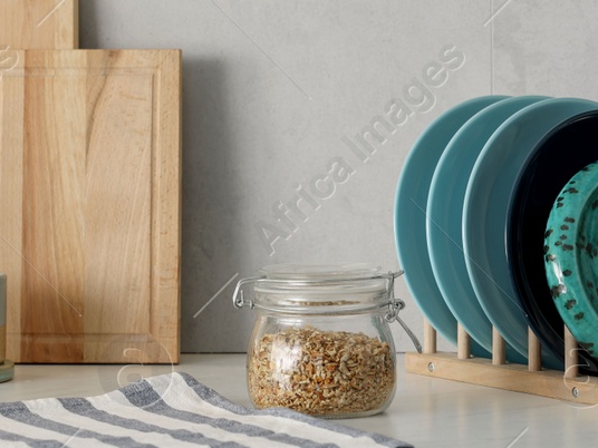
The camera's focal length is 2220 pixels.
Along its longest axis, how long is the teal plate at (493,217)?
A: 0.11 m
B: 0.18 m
B
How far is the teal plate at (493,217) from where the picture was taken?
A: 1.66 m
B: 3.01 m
A
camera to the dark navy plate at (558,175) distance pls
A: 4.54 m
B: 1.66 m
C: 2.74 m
B
